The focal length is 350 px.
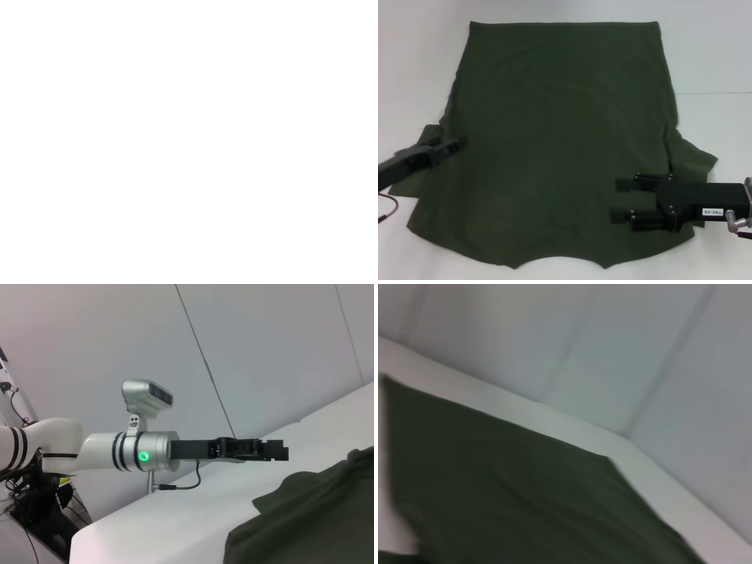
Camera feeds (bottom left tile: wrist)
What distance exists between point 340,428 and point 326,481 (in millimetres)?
250

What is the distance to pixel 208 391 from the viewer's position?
2.875ft

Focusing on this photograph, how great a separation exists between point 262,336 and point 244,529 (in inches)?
20.92

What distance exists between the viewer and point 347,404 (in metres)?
0.871

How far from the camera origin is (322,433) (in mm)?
771

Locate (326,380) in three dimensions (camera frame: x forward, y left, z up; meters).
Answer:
(0.948, -0.361, 0.121)

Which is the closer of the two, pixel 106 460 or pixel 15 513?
pixel 106 460

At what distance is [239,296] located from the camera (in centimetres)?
84.9

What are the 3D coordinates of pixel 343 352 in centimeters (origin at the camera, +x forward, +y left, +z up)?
(94.4, -40.4, 19.1)

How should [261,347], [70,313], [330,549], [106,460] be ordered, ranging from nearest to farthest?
[330,549], [106,460], [70,313], [261,347]

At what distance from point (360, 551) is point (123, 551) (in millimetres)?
397

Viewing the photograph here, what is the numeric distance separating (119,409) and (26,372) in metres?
0.213

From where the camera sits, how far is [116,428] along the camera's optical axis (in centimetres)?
84.2

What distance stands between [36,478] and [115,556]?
131.4 cm

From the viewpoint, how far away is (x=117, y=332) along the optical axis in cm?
79.9

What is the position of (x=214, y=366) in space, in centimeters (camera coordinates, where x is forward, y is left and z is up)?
(86.8, -6.0, 14.5)

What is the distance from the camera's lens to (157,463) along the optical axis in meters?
0.491

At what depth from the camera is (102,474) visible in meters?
0.855

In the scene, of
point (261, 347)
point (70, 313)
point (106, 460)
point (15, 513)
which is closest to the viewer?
point (106, 460)

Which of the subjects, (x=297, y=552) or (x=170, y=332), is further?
(x=170, y=332)

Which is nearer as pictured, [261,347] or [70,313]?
[70,313]

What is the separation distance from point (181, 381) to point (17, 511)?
1.372m

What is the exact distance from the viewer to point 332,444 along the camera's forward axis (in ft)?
2.300
